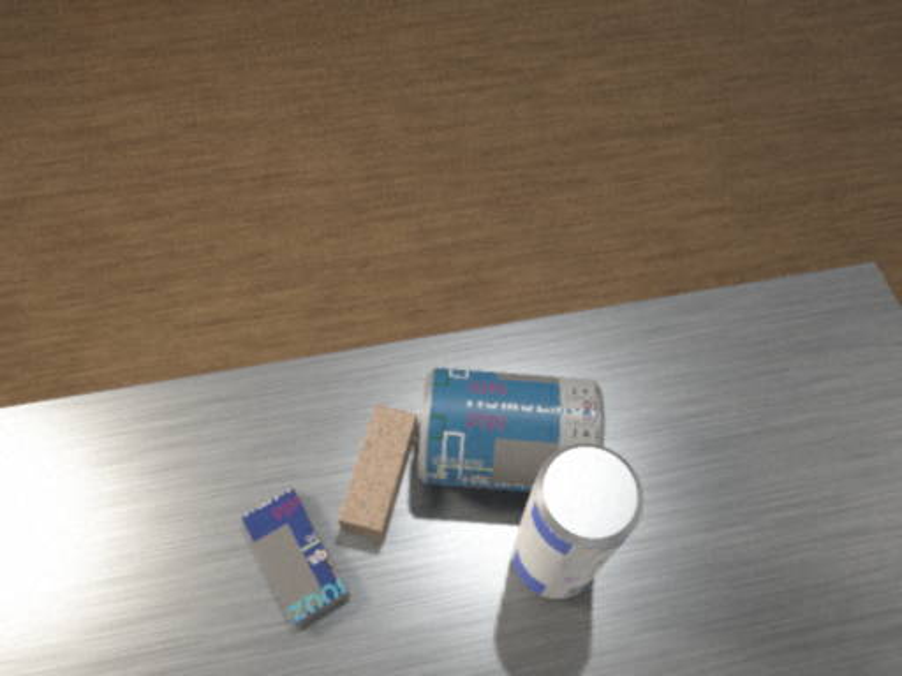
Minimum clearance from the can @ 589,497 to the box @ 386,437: 8 cm
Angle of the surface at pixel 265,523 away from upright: 90°
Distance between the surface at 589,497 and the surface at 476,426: 10 cm
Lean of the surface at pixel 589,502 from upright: 90°
